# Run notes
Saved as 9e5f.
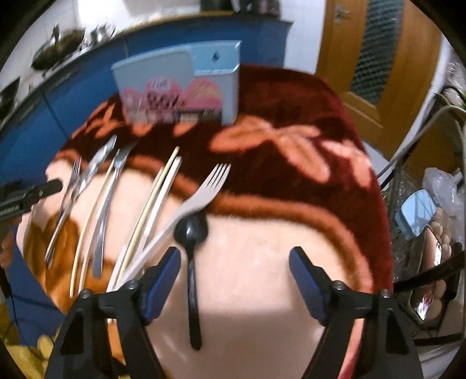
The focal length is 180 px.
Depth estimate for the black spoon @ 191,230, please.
0.137 meters.
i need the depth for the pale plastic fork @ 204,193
0.155 meters.
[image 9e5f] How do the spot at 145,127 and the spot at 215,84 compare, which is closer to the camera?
The spot at 215,84.
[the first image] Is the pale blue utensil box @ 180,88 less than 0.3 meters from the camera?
Yes.
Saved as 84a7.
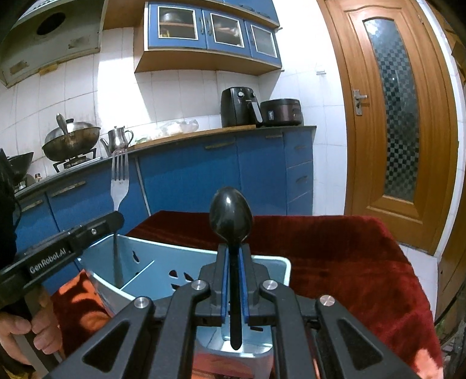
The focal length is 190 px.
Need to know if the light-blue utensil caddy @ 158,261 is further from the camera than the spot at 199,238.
No.
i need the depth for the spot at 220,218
0.109 meters.
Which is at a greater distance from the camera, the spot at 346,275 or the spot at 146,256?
The spot at 346,275.
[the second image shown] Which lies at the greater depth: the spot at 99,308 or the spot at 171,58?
The spot at 171,58.
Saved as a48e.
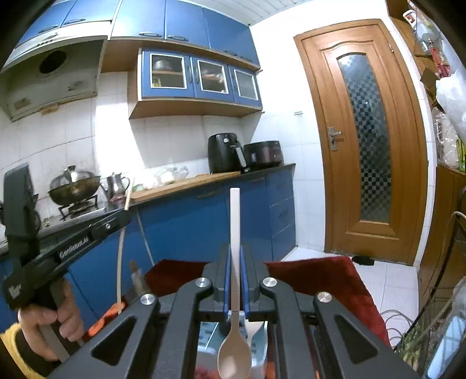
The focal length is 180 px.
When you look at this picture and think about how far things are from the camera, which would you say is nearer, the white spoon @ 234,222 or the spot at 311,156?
The white spoon @ 234,222.
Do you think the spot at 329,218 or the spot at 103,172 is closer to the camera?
The spot at 103,172.
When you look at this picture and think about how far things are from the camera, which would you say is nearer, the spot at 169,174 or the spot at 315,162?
The spot at 169,174.
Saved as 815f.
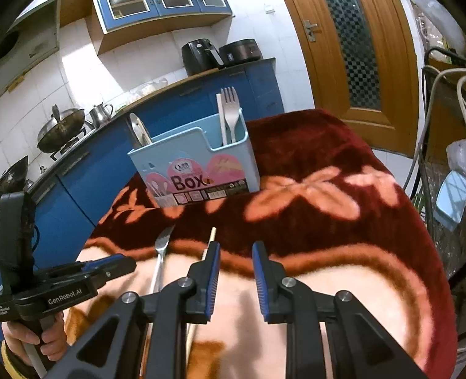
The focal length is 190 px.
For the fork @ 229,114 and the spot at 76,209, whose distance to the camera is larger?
The spot at 76,209.
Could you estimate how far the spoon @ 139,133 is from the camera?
0.299 meters.
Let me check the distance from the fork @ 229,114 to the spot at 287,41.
1.383 meters.
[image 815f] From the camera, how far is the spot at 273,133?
0.408 meters.
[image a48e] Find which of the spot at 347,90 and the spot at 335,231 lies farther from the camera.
The spot at 335,231.
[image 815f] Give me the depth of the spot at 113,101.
0.971 meters.
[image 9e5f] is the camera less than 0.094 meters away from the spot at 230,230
No.
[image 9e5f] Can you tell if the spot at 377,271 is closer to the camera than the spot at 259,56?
Yes.
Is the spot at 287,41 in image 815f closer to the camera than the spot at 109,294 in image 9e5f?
No.
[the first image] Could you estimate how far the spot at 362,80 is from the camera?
0.805 meters.
